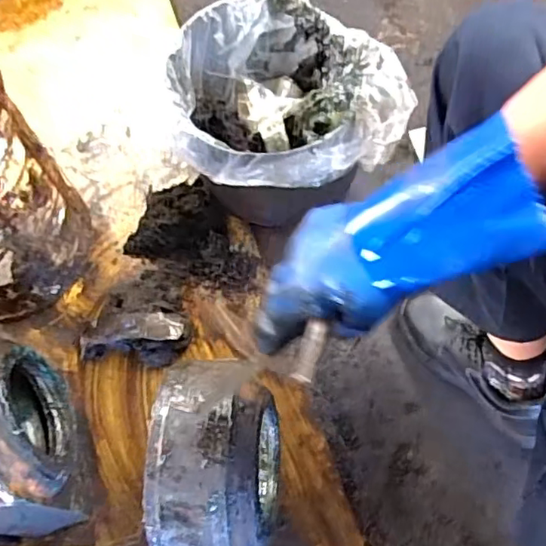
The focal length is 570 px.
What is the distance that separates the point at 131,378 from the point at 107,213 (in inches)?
11.05

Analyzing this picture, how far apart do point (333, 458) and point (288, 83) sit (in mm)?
565

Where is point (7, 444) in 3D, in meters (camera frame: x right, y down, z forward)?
(-0.274, 0.180, 0.611)

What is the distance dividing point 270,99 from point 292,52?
87 mm

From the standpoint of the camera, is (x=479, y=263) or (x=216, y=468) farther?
(x=216, y=468)

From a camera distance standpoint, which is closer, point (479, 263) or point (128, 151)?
point (479, 263)

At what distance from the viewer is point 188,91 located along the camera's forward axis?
0.899 m

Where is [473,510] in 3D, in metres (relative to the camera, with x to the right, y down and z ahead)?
(0.257, 0.305, 0.688)

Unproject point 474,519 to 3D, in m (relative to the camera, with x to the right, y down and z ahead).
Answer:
(0.256, 0.313, 0.679)

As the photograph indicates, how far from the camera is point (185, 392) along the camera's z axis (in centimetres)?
58.8

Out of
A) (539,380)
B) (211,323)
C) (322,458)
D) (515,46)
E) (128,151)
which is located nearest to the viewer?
(515,46)

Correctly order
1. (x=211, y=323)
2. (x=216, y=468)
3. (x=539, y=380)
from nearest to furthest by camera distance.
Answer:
(x=216, y=468) → (x=539, y=380) → (x=211, y=323)

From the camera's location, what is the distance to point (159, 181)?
3.297ft

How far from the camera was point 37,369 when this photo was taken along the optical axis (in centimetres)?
74.3

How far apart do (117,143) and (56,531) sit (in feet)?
2.055

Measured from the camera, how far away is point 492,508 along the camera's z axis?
0.673 metres

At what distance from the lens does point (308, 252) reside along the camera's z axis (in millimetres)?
374

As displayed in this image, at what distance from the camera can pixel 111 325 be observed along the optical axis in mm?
821

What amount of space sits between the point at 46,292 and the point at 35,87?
1.533 feet

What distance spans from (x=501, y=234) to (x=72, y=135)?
3.199 feet

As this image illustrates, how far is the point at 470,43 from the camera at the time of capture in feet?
1.464

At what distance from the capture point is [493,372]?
0.665 metres

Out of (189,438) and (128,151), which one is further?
(128,151)
